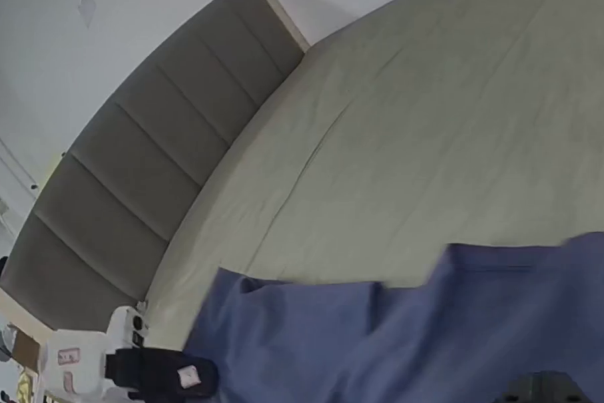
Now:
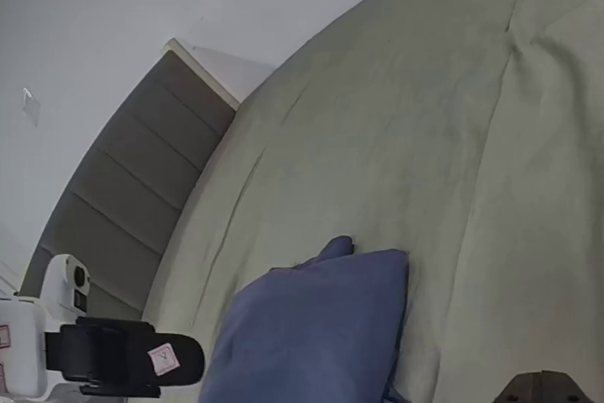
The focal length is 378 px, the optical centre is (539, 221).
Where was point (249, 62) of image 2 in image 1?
[328, 5]
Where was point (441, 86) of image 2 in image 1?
[600, 95]
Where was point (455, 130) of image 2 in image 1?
out of view
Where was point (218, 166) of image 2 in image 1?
[284, 108]
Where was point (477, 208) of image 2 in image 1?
out of view
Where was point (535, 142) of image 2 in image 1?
out of view
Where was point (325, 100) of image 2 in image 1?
[435, 69]
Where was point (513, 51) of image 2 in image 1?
out of view
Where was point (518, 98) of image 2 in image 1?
out of view
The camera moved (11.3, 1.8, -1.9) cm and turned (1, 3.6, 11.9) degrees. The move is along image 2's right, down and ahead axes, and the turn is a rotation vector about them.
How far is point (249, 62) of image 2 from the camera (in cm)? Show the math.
Match in image 1: (328, 5)
Lens distortion: too large to triangulate
Estimated depth ~ 96.3 cm
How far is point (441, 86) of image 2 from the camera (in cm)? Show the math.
Match in image 1: (600, 95)
Lens distortion: too large to triangulate
Estimated depth ~ 36.9 cm
